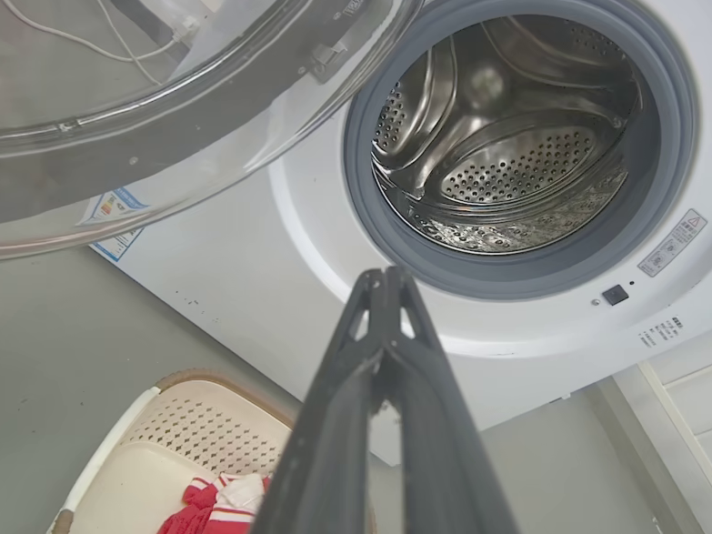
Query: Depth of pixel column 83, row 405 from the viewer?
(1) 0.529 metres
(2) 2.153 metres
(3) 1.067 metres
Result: 1
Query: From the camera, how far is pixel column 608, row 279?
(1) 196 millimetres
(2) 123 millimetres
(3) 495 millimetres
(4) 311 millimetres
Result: 3
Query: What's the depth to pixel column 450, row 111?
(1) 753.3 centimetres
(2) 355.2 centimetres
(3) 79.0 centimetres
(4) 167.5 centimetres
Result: 3
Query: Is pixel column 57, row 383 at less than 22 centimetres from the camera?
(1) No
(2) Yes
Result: 1
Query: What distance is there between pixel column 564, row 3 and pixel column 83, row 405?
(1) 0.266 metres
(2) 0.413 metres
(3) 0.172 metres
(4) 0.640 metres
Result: 4
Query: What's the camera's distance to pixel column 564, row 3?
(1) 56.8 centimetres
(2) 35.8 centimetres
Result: 2
